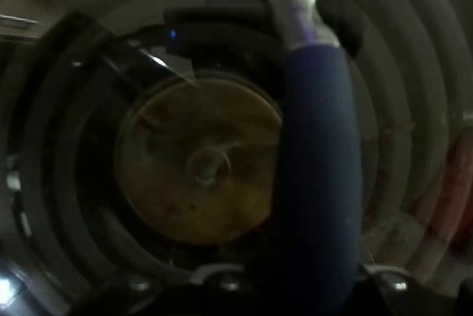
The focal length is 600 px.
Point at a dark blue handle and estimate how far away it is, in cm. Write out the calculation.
Location: (318, 188)
Edge pixels: (274, 185), (361, 188)
Span in pixels = sqrt((361 - 274)^2 + (188 - 185)^2) = 87 px
Actual span ≈ 1.7 cm
Depth = focal length * actual span / span in pixels = 600 * 1.7 / 87 = 11.7 cm
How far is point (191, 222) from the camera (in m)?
0.21
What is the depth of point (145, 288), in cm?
12.2
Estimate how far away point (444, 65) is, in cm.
20.4
